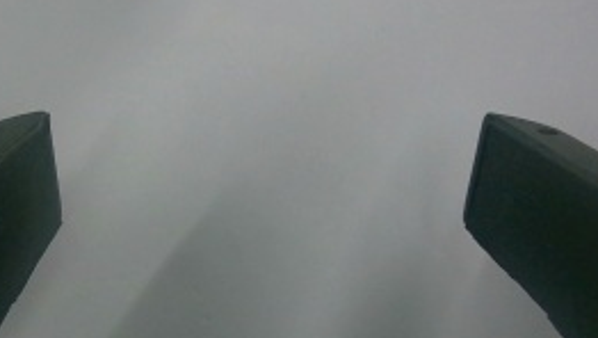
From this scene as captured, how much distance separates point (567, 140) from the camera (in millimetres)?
89

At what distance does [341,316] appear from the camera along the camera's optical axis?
0.383 ft

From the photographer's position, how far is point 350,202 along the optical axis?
131mm

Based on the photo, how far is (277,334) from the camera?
0.114 meters

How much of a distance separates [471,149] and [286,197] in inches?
2.02

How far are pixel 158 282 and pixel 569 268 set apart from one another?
0.085m

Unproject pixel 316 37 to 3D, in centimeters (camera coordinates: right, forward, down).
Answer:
(0.5, 15.7, -4.1)

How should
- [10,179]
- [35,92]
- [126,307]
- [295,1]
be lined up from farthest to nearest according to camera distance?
[295,1] → [35,92] → [126,307] → [10,179]

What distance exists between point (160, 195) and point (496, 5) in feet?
0.396

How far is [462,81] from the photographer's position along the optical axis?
15.0 centimetres

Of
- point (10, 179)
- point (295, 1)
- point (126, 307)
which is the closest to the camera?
point (10, 179)

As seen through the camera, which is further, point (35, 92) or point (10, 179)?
point (35, 92)

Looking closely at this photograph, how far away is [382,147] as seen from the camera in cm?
13.9

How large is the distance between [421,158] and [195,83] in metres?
0.069

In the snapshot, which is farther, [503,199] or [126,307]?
[126,307]

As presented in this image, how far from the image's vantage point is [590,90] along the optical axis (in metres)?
0.150

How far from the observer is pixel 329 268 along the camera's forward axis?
12.2 cm

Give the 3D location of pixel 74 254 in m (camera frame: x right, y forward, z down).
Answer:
(-0.057, 0.121, 0.022)

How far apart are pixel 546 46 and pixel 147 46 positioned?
0.401ft

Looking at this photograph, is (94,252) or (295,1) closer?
(94,252)

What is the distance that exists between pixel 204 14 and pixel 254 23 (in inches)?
0.69

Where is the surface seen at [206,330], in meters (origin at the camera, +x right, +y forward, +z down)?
(-0.022, 0.114, 0.037)

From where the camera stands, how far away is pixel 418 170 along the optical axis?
0.136m
